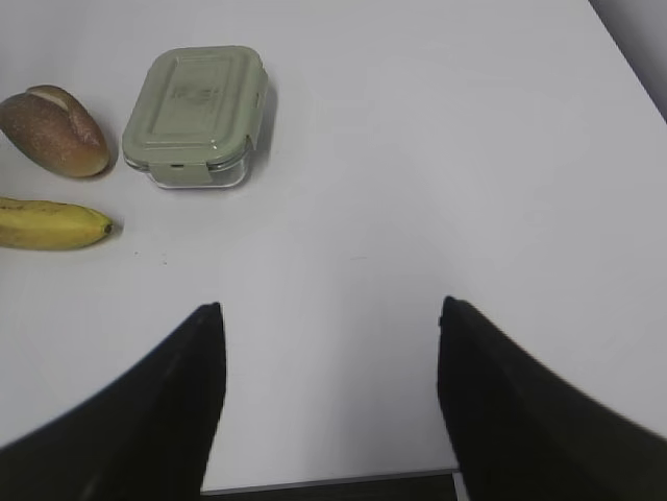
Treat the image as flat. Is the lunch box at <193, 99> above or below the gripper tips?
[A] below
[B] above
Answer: B
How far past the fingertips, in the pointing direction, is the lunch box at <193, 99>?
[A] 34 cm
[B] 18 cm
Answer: A
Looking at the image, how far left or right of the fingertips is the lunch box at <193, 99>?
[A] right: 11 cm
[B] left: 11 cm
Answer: B
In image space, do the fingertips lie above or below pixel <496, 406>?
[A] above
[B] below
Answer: A
